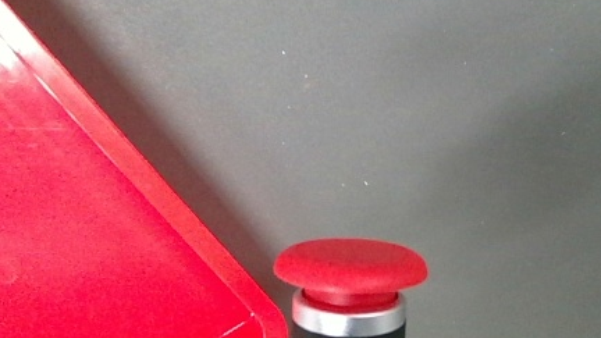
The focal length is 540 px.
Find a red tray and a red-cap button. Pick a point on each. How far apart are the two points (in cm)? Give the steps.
Red tray: at (35, 305), depth: about 26.3 cm
Red-cap button: at (338, 273), depth: about 12.3 cm
Difference in the image plane: about 16.4 cm
Depth difference = 26.3 - 12.3 = 14.0 cm
Total distance = sqrt(difference in the image plane^2 + depth difference^2) = sqrt(16.4^2 + 14.0^2) = 21.6 cm
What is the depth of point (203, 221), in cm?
24.5
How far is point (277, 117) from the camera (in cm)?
23.0
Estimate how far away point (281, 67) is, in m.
0.223
